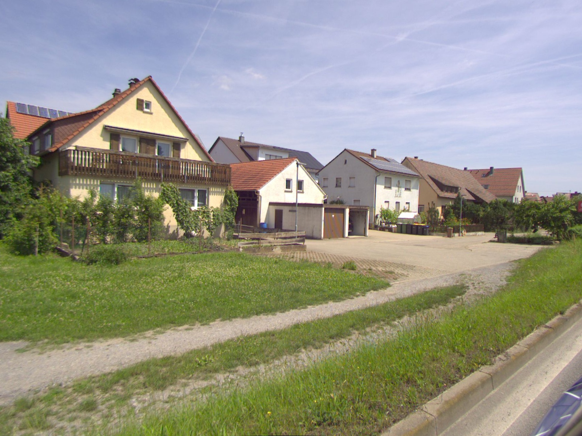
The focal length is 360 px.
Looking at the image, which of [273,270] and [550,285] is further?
[273,270]

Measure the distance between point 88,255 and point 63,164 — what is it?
8613 mm

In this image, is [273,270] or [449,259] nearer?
[273,270]

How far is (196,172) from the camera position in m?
21.2

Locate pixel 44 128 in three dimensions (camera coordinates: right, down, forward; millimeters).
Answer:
(-14875, -5200, 21463)

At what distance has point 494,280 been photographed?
35.6 ft

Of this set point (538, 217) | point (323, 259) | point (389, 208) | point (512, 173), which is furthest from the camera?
point (512, 173)

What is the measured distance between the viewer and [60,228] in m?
15.0

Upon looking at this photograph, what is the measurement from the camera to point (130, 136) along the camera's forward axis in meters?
20.8

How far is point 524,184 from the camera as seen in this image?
79.6m

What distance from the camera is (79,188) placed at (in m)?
17.3

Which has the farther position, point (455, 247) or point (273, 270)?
point (455, 247)

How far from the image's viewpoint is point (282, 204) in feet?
96.2

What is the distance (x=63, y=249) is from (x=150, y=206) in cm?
503

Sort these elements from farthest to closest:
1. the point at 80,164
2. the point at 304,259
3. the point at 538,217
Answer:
the point at 538,217 → the point at 80,164 → the point at 304,259

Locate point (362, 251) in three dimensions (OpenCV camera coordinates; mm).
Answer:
(3593, 1613, 18329)

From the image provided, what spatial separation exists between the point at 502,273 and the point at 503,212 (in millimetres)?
40575

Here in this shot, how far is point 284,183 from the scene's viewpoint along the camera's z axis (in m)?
31.5

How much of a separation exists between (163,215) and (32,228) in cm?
807

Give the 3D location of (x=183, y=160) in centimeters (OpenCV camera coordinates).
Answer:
(-613, -317, 2042)

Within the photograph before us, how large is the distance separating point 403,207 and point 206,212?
103 feet

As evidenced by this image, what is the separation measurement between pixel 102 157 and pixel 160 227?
184 inches

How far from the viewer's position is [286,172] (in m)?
31.7
